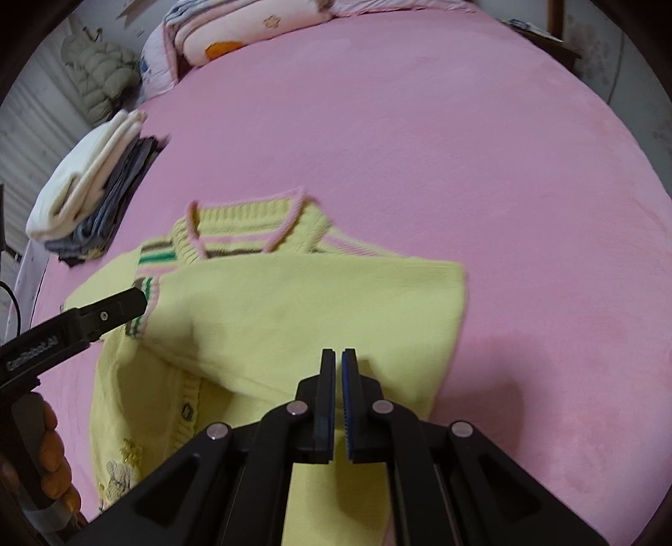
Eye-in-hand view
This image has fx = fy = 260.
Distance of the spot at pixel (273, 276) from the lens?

~7.1 inches

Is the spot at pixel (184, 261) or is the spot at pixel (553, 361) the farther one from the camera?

the spot at pixel (184, 261)

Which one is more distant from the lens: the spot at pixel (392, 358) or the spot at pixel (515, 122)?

the spot at pixel (515, 122)

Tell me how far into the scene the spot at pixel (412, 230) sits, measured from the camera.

~6.9 inches

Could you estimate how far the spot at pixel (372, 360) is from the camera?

~5.6 inches

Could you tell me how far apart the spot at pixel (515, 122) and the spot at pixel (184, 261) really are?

~15.3 inches

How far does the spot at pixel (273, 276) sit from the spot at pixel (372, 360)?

~3.6 inches

